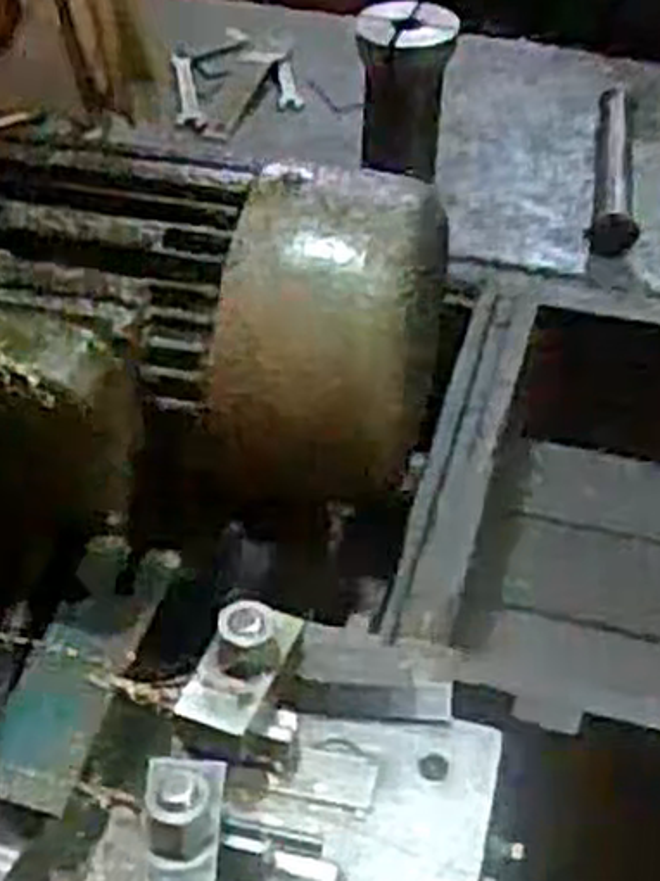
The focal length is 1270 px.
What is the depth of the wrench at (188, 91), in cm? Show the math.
Edges: (186, 54), (192, 129)
Actual size parallel to the image plane ≈ 5.8 cm
Apparent size = √((192 - 186)² + (129 - 54)²) = 75 px
Depth = focal length × actual size / apparent size = 1270 × 5.8 / 75 = 98.2 cm
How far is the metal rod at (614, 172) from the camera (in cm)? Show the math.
Edges: (614, 87), (613, 258)
Actual size parallel to the image plane ≈ 11.4 cm
Apparent size = √((614 - 613)² + (258 - 87)²) = 171 px
Depth = focal length × actual size / apparent size = 1270 × 11.4 / 171 = 84.7 cm
